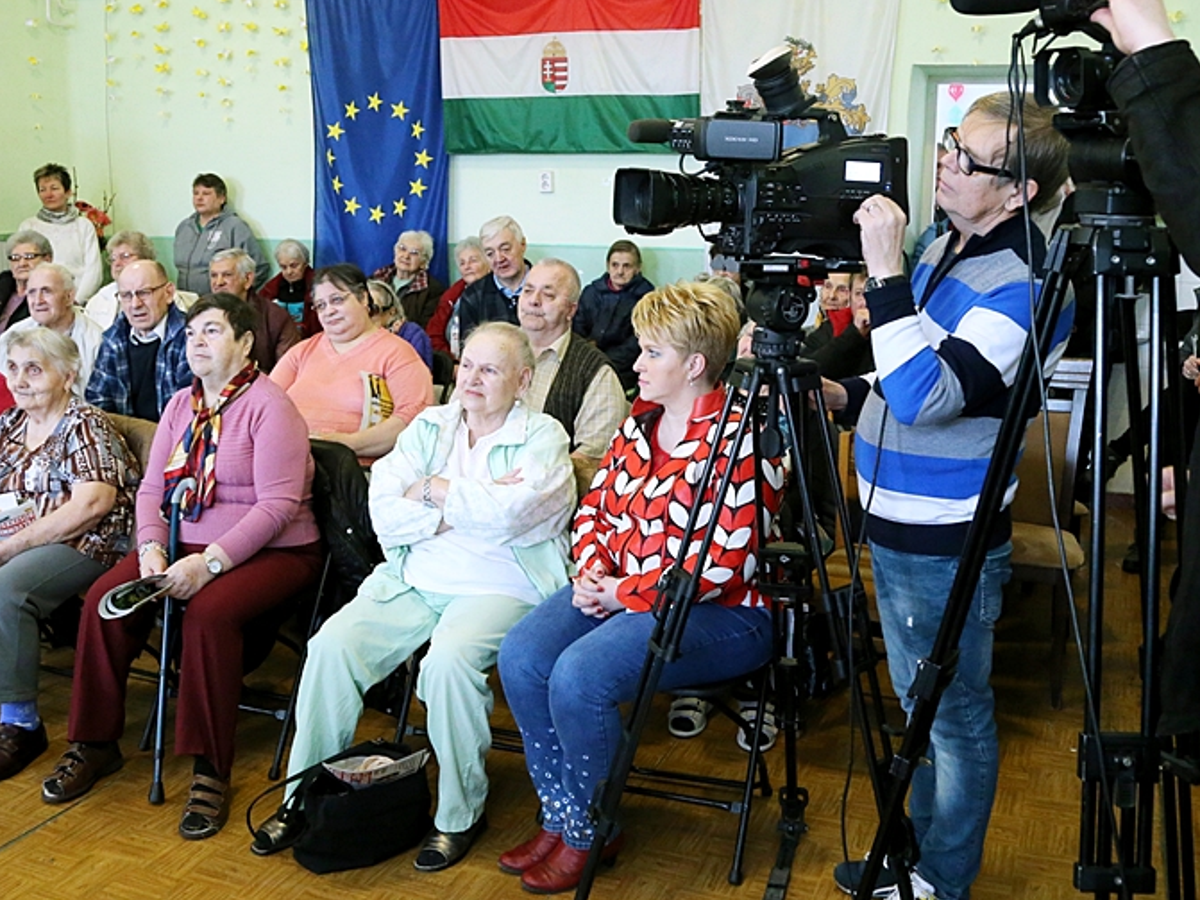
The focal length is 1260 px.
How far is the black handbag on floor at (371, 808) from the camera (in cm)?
261.1
